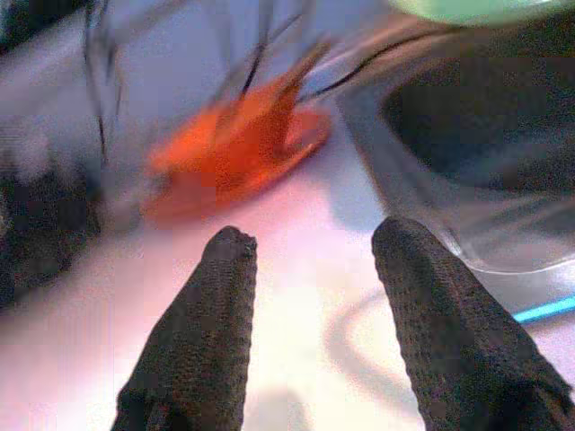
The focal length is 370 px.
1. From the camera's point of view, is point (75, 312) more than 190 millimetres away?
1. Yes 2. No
1.
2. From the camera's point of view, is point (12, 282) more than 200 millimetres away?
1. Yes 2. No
1.
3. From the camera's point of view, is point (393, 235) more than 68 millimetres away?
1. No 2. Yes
2.
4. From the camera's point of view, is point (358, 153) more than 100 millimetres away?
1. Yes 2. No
1.
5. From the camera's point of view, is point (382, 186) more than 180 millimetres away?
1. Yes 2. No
1.
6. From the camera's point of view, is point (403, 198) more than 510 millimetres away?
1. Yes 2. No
2.
